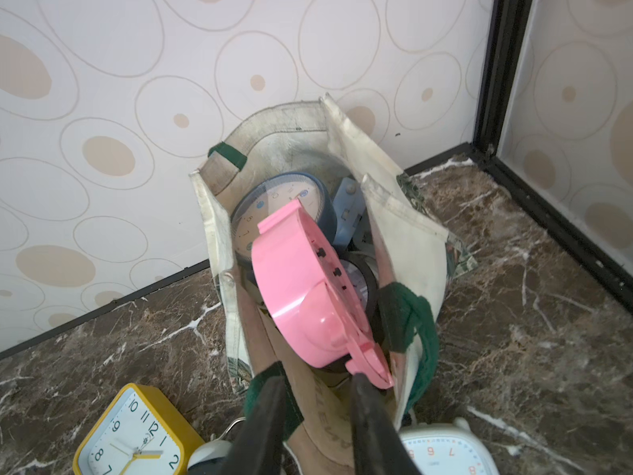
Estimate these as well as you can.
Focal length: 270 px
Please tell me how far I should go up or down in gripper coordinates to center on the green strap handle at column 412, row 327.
Down 24 millimetres

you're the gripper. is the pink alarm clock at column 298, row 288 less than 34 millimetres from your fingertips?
No

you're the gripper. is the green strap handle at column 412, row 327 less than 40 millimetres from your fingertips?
No

